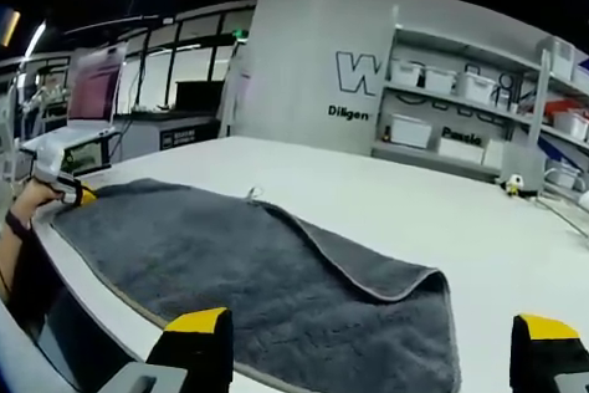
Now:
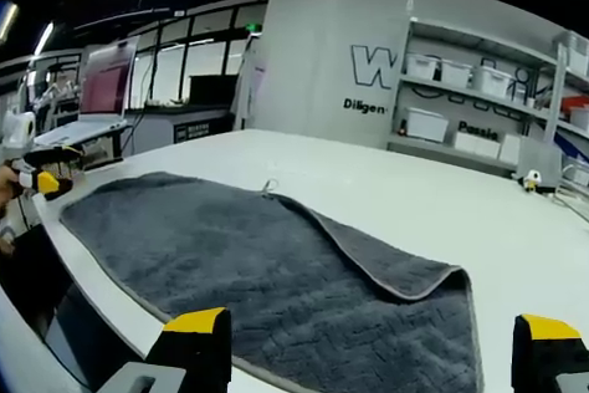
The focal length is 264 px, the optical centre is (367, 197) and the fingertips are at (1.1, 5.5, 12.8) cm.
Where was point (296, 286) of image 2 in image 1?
[279, 288]
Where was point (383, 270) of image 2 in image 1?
[362, 273]
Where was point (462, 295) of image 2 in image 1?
[440, 296]
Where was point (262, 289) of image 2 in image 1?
[247, 291]
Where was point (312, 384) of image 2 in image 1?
[295, 380]
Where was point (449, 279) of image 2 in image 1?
[426, 280]
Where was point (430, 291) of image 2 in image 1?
[408, 292]
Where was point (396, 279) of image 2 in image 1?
[375, 281]
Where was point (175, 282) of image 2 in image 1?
[165, 286]
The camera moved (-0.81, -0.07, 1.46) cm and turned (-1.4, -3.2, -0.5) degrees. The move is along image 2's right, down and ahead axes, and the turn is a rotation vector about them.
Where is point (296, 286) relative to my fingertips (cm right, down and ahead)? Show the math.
Match in image 1: (279, 288)
Lens distortion: small
Without the rotation = (279, 288) rotated by (1.4, 3.2, 0.5) degrees = (295, 279)
Disparity in y = 279 − 286 = -7 px, too small to triangulate
Estimated depth ≈ 27.2 cm
Right of the camera ≈ -7.8 cm
Down from the camera ≈ 9.9 cm
From the fingertips = (right, down, depth) − fingertips = (-7.8, 9.9, 27.2) − (1.1, 5.5, 12.8) = (-8.9, 4.4, 14.4) cm
Between the fingers? no
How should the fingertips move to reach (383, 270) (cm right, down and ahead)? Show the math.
Match in image 1: (362, 273)
Lens distortion: small
Without the rotation = (362, 273) rotated by (1.4, 3.2, 0.5) degrees = (376, 266)
Disparity in x = 376 − 383 = -7 px, too small to triangulate
Estimated depth ≈ 32.3 cm
Right of the camera ≈ 2.0 cm
Down from the camera ≈ 9.2 cm
From the fingertips = (right, down, depth) − fingertips = (2.0, 9.2, 32.3) − (1.1, 5.5, 12.8) = (0.9, 3.7, 19.5) cm
Between the fingers? no
